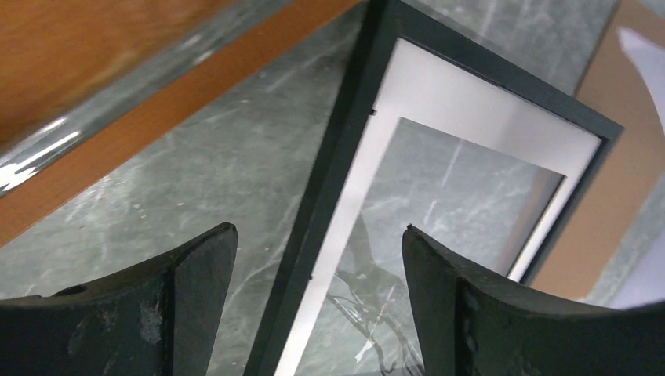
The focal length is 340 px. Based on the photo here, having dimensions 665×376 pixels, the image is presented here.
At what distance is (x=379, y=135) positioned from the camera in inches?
10.07

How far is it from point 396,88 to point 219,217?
0.526ft

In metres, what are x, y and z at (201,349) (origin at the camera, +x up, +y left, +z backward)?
(-0.052, 0.043, -0.110)

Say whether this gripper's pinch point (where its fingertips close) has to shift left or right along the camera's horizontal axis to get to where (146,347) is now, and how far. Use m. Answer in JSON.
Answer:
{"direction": "left", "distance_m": 0.037}

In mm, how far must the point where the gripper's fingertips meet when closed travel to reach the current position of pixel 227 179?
118

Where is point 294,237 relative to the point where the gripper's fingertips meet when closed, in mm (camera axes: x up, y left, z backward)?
(-21, 24, -125)

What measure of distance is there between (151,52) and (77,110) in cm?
5.2

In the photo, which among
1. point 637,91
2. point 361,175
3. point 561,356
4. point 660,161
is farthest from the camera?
point 660,161

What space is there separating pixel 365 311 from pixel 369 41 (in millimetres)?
269

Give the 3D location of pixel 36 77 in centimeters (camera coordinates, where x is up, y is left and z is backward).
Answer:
(5.7, 14.9, -16.9)

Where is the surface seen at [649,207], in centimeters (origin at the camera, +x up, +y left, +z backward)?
(-2.9, -53.4, -56.2)

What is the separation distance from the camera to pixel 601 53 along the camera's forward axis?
35.4 cm

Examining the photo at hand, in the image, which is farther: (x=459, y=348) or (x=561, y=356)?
(x=459, y=348)

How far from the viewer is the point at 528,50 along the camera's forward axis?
0.311 meters

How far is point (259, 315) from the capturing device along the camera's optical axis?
0.304m

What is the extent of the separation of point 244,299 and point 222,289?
0.577ft

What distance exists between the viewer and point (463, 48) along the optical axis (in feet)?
0.833

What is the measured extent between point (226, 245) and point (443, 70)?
212 mm

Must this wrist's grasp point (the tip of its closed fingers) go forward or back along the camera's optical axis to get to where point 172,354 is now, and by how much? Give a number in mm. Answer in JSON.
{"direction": "back", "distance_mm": 60}

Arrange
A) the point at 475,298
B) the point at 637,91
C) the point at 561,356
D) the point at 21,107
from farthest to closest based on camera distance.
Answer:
the point at 637,91, the point at 21,107, the point at 475,298, the point at 561,356

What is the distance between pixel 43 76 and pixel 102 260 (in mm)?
121

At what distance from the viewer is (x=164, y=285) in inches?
3.34

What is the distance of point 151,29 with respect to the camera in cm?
18.4

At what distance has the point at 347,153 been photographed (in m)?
0.247

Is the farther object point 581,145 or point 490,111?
point 581,145

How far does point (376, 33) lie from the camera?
22.0 cm
